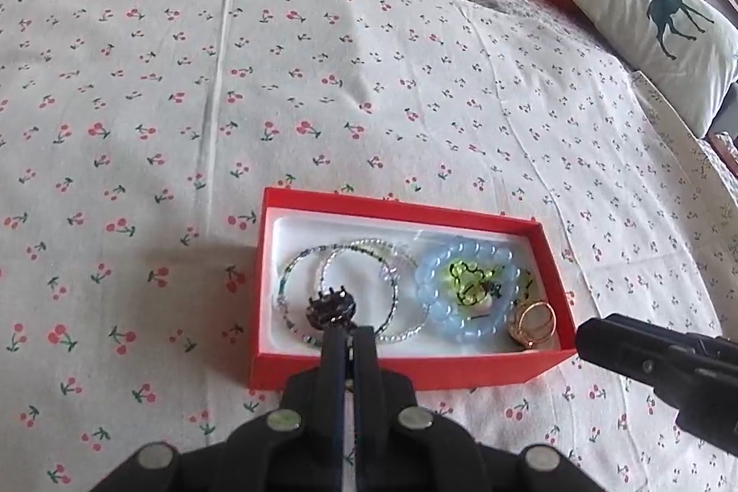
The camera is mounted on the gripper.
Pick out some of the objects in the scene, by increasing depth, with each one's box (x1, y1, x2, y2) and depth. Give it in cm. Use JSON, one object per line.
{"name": "red box", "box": [249, 187, 576, 390], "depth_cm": 17.3}
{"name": "gold ring", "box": [509, 300, 556, 350], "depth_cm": 21.0}
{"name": "beaded bracelet", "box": [416, 239, 522, 341], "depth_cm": 22.6}

